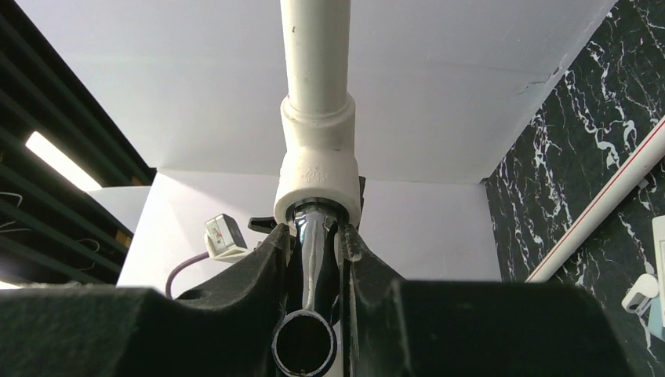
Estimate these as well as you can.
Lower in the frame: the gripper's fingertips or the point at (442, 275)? the point at (442, 275)
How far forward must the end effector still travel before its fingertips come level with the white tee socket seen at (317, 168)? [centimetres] 1.5
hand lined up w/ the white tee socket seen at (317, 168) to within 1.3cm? no
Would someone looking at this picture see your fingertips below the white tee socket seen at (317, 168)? yes
